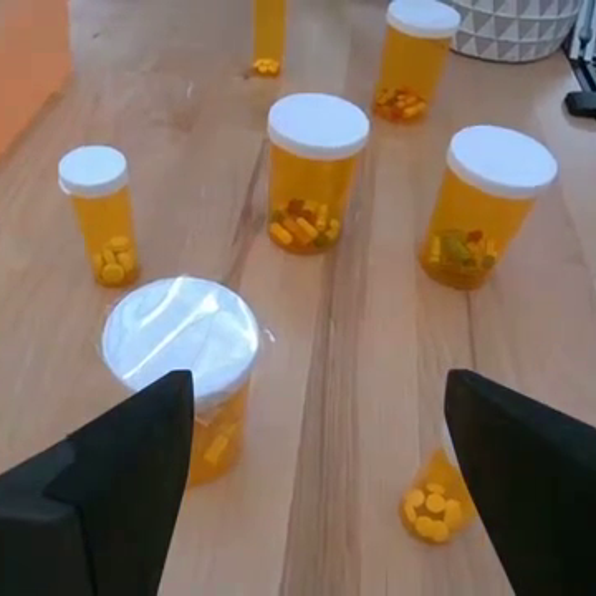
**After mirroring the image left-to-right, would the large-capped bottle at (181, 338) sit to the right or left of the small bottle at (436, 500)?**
right

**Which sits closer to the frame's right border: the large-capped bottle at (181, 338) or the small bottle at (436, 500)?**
the small bottle

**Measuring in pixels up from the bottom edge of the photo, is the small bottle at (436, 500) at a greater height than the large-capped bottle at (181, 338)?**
no

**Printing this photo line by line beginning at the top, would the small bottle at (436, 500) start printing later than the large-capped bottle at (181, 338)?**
yes

